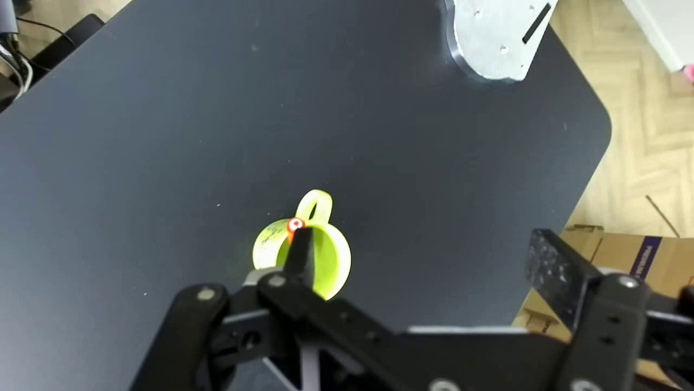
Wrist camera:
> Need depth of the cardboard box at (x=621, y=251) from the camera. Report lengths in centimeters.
About 157.0 cm.
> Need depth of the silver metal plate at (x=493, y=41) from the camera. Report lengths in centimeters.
About 62.2 cm.
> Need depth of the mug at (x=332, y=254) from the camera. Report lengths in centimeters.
About 42.9 cm.
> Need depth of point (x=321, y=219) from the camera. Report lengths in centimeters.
About 42.4 cm.
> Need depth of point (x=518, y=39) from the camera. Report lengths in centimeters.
About 64.5 cm.
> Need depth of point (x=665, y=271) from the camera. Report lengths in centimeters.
About 139.4 cm.
